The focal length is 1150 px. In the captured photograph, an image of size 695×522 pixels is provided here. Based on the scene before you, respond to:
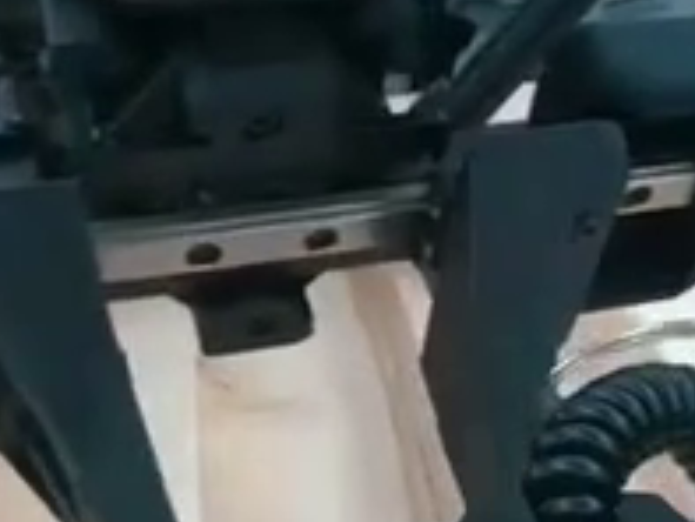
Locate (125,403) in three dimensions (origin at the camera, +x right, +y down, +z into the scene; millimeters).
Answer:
(-30, 20, 162)

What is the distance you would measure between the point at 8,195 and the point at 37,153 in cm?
2.2

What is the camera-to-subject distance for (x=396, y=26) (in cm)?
19.2

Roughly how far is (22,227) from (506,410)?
7.5cm

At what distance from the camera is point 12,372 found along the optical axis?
16.0cm

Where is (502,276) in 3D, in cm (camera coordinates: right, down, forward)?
(2.5, 0.3, 18.1)

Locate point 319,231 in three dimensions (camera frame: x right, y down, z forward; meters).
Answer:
(-0.004, -0.005, 0.198)

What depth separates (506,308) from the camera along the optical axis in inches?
7.06

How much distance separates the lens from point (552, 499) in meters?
0.11

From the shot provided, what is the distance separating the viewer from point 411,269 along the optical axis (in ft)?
1.69

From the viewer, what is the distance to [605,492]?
107 mm

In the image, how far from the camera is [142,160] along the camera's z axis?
191 mm

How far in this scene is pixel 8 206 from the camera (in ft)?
0.55

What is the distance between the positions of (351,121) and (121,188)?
1.54 inches

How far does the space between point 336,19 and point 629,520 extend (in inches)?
4.45

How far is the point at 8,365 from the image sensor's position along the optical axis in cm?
16.0
